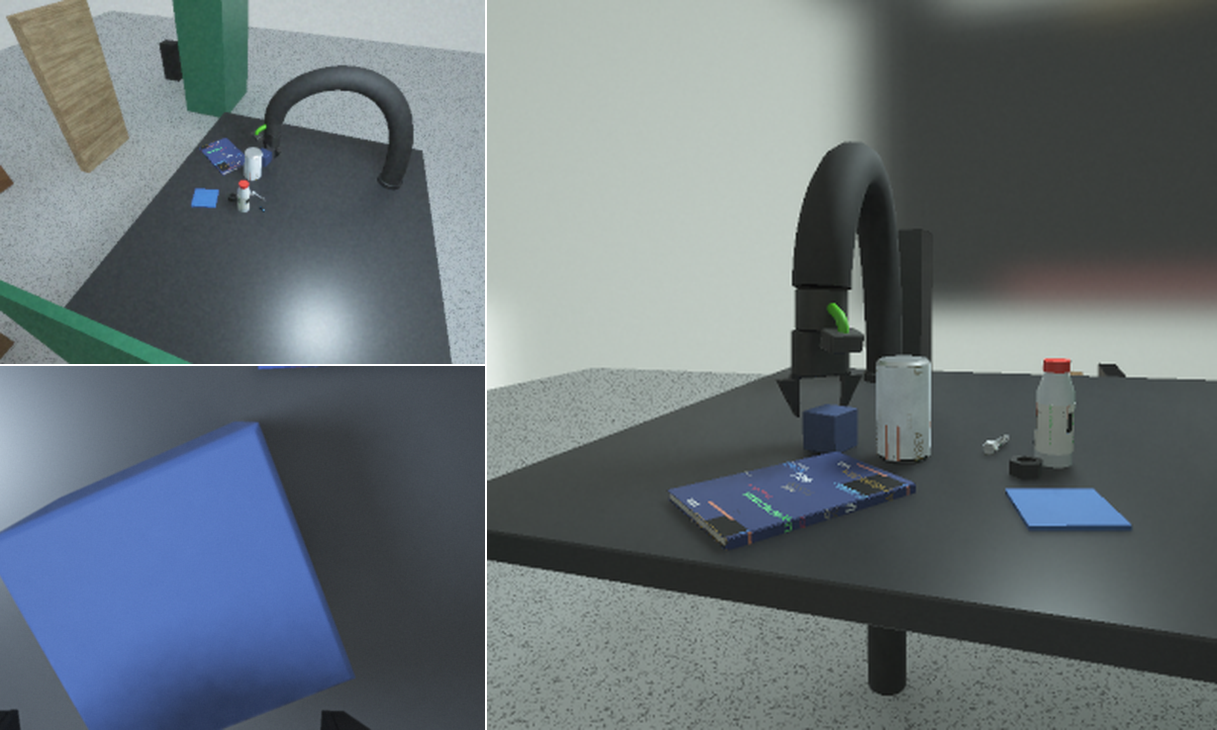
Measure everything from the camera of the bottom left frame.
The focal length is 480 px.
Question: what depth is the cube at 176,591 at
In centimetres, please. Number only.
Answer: 8.3

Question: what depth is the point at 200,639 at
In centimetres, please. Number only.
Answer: 8.6

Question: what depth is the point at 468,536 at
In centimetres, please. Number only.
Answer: 14.1

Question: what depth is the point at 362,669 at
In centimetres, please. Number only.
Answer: 14.9

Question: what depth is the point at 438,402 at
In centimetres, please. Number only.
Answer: 13.0

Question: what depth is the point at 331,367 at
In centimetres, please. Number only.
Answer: 12.5

